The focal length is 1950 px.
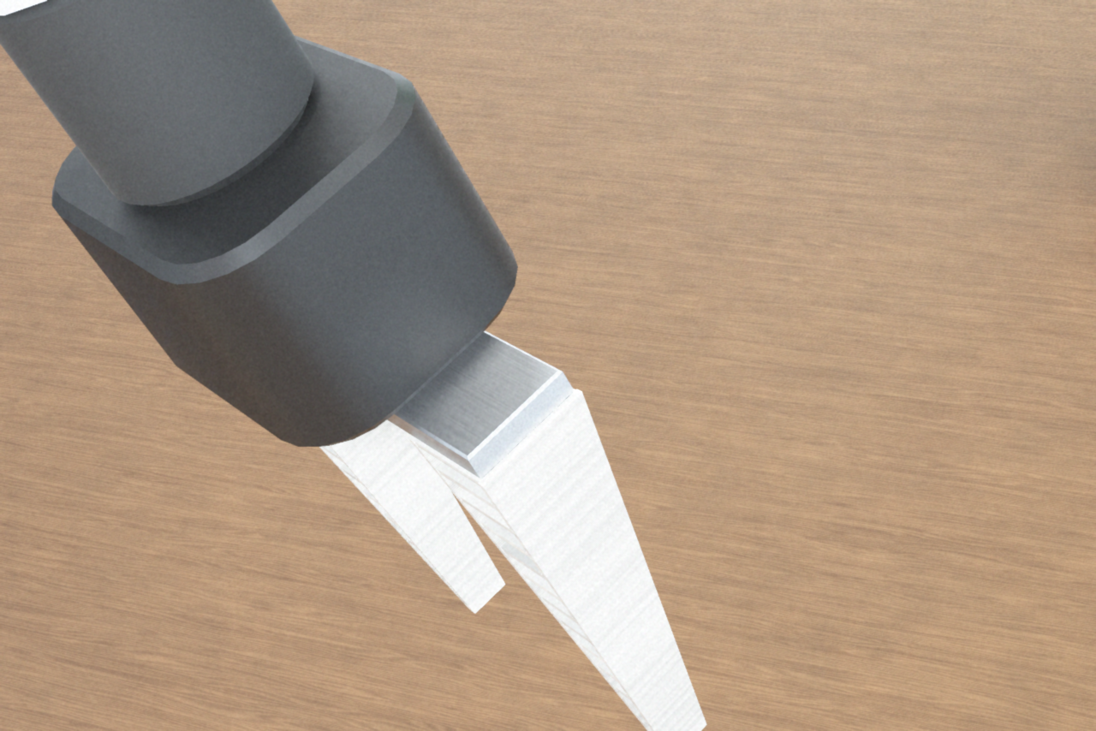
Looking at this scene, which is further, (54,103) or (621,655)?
(621,655)

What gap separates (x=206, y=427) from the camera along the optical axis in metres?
2.502

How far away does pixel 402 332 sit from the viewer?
13.88 inches

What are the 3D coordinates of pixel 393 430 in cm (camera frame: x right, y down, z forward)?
(-3.6, 1.5, 45.8)

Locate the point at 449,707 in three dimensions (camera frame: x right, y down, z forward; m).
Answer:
(-0.101, 0.351, 2.001)

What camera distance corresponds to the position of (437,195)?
349 mm

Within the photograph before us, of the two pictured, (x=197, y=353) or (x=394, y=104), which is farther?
(x=197, y=353)

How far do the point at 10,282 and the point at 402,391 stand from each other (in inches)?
104.57

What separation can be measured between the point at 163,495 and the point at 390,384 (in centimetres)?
207.8

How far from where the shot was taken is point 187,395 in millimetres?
2573

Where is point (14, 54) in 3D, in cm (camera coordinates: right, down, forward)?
(-9.1, -5.3, 33.5)

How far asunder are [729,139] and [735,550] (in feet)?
3.500

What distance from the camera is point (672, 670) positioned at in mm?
413

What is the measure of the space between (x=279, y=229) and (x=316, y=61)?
0.050 m

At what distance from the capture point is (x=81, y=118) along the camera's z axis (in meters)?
0.339

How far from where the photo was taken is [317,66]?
36.8cm

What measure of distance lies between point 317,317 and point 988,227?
98.81 inches

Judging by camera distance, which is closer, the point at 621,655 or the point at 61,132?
the point at 621,655

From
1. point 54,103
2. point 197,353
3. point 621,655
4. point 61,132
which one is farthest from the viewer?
point 61,132

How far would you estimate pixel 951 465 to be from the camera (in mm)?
2277

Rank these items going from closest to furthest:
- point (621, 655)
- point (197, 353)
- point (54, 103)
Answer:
1. point (54, 103)
2. point (197, 353)
3. point (621, 655)

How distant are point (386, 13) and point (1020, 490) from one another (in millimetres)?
1873

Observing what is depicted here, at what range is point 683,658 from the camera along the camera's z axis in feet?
6.662
